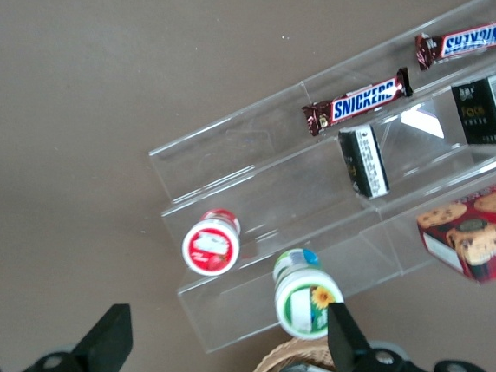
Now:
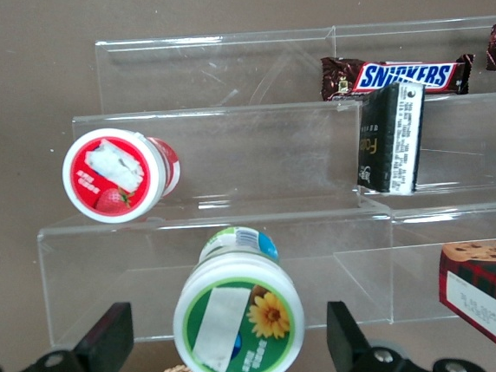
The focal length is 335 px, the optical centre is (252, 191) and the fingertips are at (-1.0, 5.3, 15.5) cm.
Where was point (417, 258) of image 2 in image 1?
[407, 227]
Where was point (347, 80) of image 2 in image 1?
[324, 116]
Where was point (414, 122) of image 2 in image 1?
[373, 150]
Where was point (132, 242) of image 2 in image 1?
[231, 279]
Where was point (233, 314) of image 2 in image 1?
[305, 303]
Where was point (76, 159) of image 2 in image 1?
[189, 247]
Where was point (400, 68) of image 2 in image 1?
[357, 96]
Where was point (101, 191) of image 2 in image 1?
[208, 259]
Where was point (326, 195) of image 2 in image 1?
[337, 203]
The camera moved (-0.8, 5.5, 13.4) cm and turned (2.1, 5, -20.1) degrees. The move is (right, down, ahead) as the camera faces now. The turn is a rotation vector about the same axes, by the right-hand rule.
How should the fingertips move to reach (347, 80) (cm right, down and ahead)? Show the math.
Same point in image 1: (324, 116)
Lens distortion: small
With the camera's turn undone = (324, 116) rotated by (-2.1, -5, 20.1) degrees = (313, 153)
Shift in y = 153 - 80 = 73 px
Pixels from centre = 153 - 191 = -38 px
Depth = (focal length * move down - pixels from centre * move ahead) / shift = (335 * 5.5 - (-38) * 13.4) / 73 = (1842.5 - (-509.2)) / 73 = 2351.7 / 73 = 32.2 cm
Right of the camera = (x - centre x) * depth / focal length = (347 - 252) * 32.2 / 335 = 9.1 cm
Down from the camera = (y - centre y) * depth / focal length = (80 - 191) * 32.2 / 335 = -10.7 cm
Offset = (right, down, depth) - fingertips = (9.1, -10.7, 32.2) - (-1.0, 5.3, 15.5) = (10.1, -16.0, 16.7) cm
Would the fingertips close on that exact spot? no
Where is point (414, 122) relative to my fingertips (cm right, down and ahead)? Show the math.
Same point in image 1: (373, 150)
Lens distortion: small
With the camera's turn undone = (373, 150) rotated by (-2.1, -5, 20.1) degrees = (346, 201)
Shift in y = 201 - 122 = 79 px
Pixels from centre = 201 - 191 = 10 px
Depth = (focal length * move down - pixels from centre * move ahead) / shift = (335 * 5.5 - 10 * 13.4) / 79 = (1842.5 - 134) / 79 = 1708.5 / 79 = 21.6 cm
Right of the camera ≈ 10.6 cm
Down from the camera ≈ -4.5 cm
Offset = (right, down, depth) - fingertips = (10.6, -4.5, 21.6) - (-1.0, 5.3, 15.5) = (11.6, -9.8, 6.1) cm
Would the fingertips close on that exact spot? no
